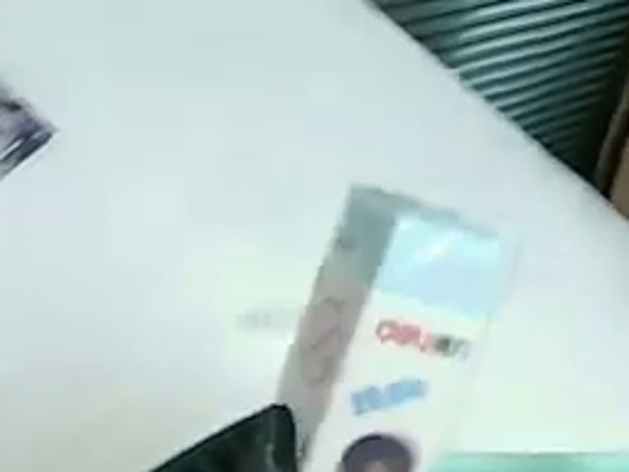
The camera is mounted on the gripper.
depth of the surface at column 448, row 33:
1.022 m
camera depth of the surface at column 549, row 323:
0.474 m
nearest pick (the surface at column 318, row 197, the surface at column 323, row 55):
the surface at column 318, row 197
the surface at column 23, row 372-the surface at column 153, row 116 closer to camera:
the surface at column 23, row 372
camera range to the surface at column 84, row 217:
0.469 m
